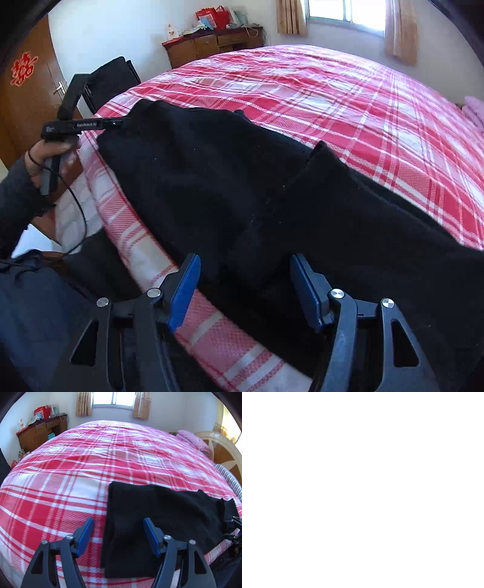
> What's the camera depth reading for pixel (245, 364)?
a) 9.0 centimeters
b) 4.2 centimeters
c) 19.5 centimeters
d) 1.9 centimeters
a)
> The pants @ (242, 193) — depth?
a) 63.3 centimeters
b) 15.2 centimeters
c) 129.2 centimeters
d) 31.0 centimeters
b)
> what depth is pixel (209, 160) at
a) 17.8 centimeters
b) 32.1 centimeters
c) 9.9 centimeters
a)
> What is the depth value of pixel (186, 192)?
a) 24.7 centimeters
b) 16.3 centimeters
b)
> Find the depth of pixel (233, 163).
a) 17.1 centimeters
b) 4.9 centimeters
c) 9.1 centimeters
a)
